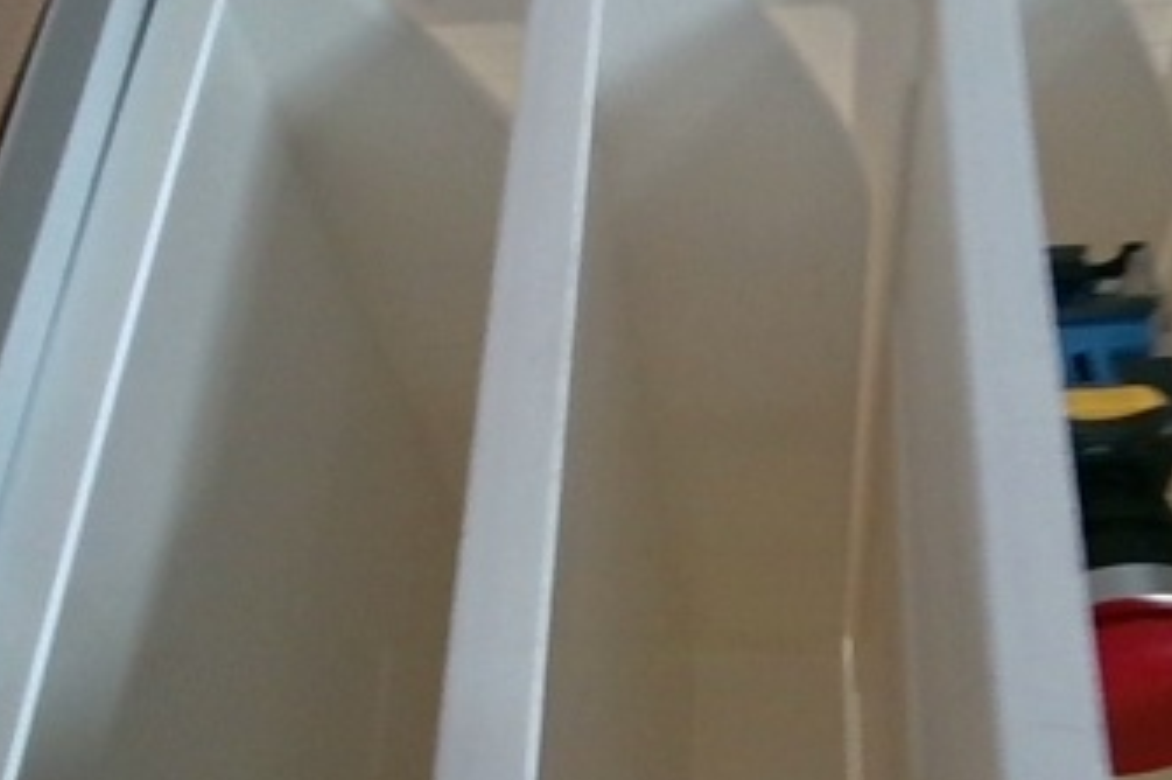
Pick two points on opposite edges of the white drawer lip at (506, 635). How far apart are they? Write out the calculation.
True size ~ 1.2 cm
Endpoints: (450, 630), (551, 639)
Size in pixels = sqrt((551 - 450)**2 + (639 - 630)**2) = 101 px
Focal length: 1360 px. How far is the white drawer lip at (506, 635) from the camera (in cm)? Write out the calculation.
Depth = focal length * true size / size in pixels = 1360 * 1.2 / 101 = 16.2 cm
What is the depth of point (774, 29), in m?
0.249
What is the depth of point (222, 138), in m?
0.232
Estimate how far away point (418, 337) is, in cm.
32.3
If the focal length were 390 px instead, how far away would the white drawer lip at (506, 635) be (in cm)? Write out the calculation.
Depth = focal length * true size / size in pixels = 390 * 1.2 / 101 = 4.6 cm
